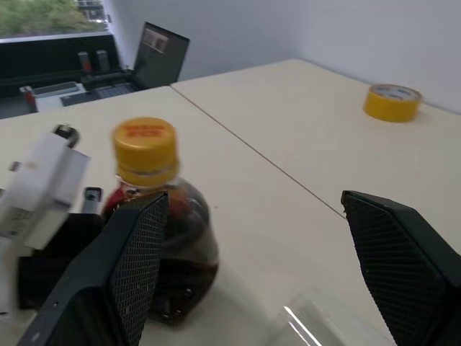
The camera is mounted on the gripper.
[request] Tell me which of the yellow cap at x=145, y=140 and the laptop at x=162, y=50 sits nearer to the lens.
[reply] The yellow cap.
